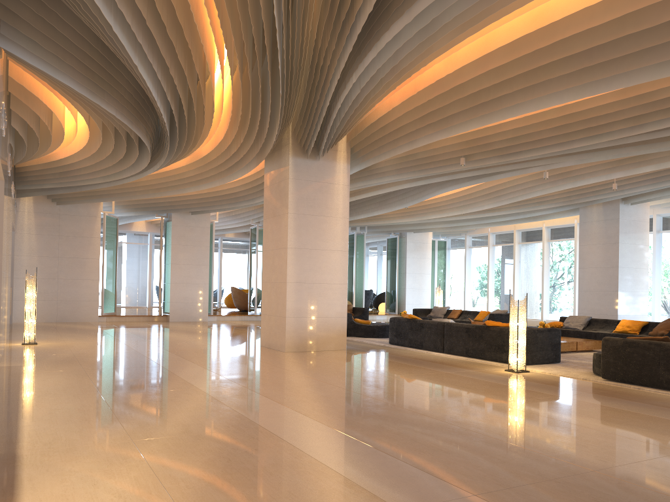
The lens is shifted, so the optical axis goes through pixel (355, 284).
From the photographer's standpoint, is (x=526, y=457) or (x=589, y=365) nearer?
(x=526, y=457)

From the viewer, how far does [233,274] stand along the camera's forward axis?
27.7 meters

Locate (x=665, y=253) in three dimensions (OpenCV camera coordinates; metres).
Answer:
(8.90, -0.88, 16.66)

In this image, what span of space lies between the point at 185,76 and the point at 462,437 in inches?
259

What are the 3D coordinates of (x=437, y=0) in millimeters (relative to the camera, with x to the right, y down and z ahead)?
(729, -2513, 5138)

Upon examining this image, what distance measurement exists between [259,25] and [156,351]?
5.83 m

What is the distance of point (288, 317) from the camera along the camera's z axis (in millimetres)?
10406

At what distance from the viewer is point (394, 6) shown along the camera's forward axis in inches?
206

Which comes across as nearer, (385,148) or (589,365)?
(589,365)

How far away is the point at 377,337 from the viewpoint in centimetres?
1370

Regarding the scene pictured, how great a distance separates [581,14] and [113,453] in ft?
19.4

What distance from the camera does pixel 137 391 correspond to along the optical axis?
6.24 meters

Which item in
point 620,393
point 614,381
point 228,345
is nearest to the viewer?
point 620,393

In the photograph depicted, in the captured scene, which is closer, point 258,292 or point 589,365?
point 589,365

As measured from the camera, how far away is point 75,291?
17622 mm

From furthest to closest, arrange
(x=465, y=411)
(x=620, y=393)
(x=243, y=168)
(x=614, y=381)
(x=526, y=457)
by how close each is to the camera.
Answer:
(x=243, y=168) → (x=614, y=381) → (x=620, y=393) → (x=465, y=411) → (x=526, y=457)

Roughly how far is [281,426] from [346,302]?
6.29 metres

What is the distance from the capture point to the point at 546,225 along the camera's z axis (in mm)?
20189

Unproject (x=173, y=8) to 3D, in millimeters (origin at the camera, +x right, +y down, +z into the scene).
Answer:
(-1942, -2954, 6212)

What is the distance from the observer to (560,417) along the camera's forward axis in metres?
5.35

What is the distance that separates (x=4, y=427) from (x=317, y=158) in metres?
7.33

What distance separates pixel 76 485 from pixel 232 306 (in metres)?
21.6

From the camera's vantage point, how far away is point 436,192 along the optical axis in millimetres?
14241
